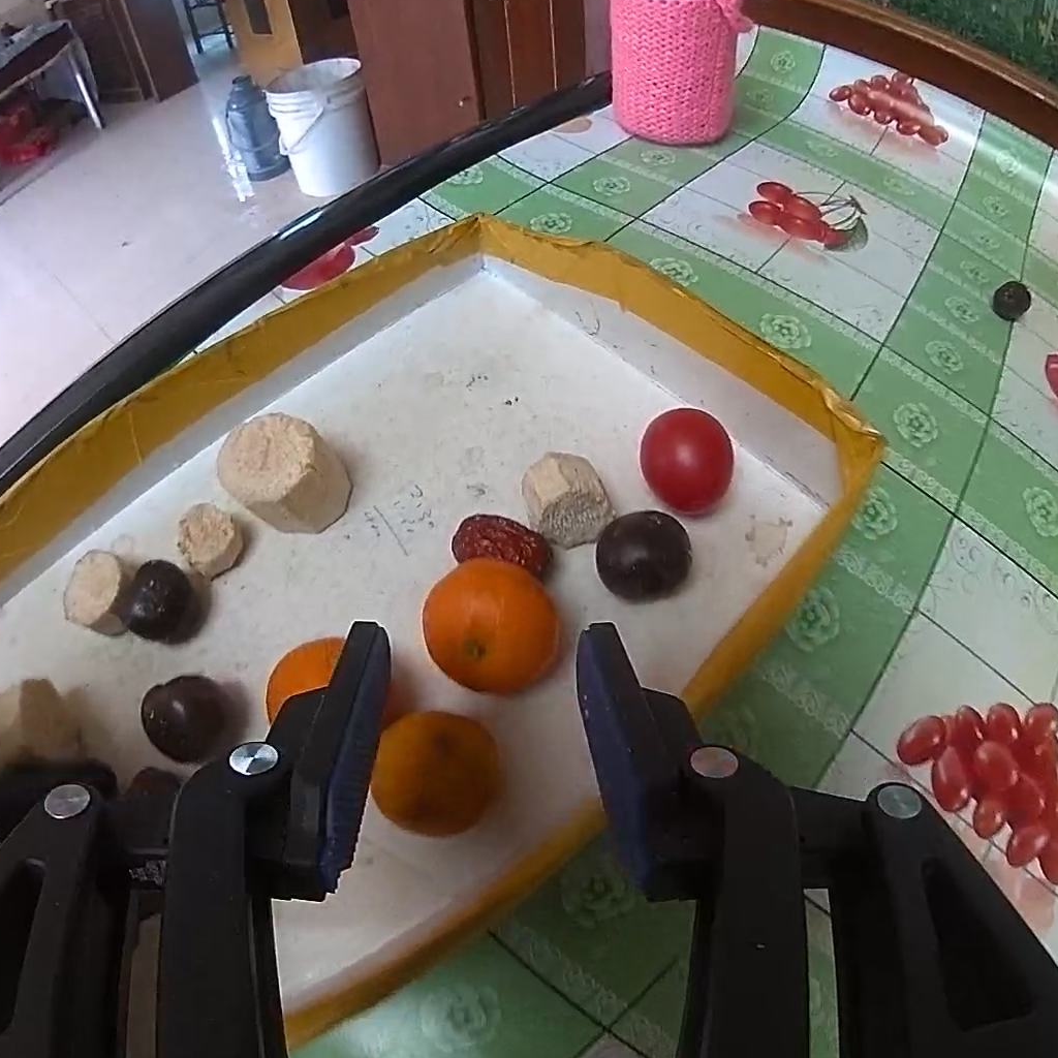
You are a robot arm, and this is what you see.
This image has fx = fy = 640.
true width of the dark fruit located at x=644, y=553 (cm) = 2.7
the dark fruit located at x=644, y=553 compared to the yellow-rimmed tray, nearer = dark fruit
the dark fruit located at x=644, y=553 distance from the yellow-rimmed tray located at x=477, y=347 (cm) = 11.4
